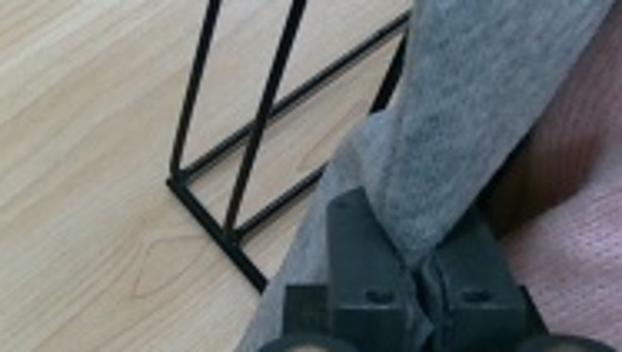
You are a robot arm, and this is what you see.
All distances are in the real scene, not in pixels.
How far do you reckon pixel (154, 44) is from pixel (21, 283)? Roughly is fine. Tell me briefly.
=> Best guess: 10 centimeters.
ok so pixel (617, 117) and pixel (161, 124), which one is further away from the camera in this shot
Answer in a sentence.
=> I think pixel (161, 124).
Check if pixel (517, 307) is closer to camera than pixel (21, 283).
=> yes
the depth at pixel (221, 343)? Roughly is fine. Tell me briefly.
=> 21 centimeters from the camera.
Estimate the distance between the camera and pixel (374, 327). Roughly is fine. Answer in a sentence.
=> Pixel (374, 327) sits about 8 centimeters away.
